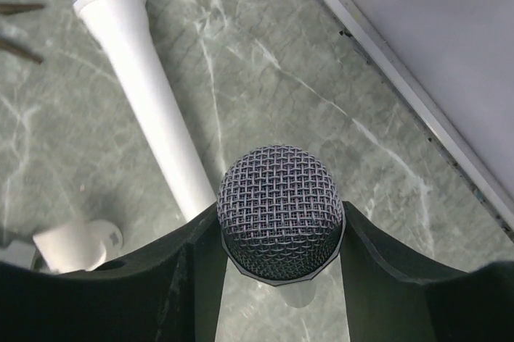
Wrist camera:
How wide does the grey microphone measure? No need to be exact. Approximately 48 mm
